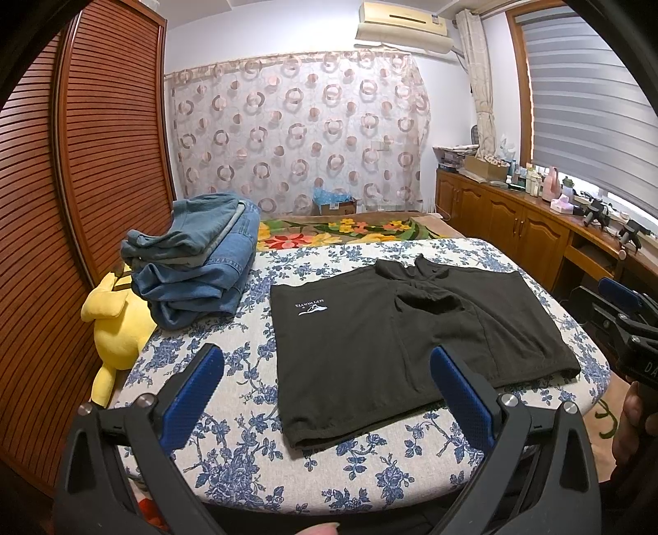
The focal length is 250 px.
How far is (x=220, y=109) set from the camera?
122.0 centimetres

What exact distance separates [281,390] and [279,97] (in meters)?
1.659

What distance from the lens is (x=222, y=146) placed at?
135.9 cm

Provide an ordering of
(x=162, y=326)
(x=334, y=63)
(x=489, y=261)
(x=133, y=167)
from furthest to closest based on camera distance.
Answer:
1. (x=334, y=63)
2. (x=133, y=167)
3. (x=489, y=261)
4. (x=162, y=326)

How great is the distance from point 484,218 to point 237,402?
1541 mm

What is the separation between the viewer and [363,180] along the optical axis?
5.438 ft

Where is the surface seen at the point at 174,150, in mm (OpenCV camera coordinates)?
(-1014, -838, 1257)

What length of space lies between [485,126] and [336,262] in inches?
63.83

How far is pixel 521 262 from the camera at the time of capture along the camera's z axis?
1047 millimetres

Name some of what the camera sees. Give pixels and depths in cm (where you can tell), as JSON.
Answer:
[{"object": "yellow plush toy", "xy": [119, 324], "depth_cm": 32.4}, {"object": "brown slatted wardrobe", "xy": [82, 206]}, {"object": "blue-flowered table cover", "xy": [247, 445], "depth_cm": 17.7}]

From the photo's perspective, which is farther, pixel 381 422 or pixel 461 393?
pixel 381 422

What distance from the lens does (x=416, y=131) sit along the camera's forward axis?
1.488 m

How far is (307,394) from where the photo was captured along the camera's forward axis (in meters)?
0.220

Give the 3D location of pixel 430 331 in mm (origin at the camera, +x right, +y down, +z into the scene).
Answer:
(114, 60, 273)

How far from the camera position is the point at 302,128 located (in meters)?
1.416

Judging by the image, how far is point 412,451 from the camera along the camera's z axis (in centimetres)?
16.9

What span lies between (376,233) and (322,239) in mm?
251

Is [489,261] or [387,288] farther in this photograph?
[489,261]
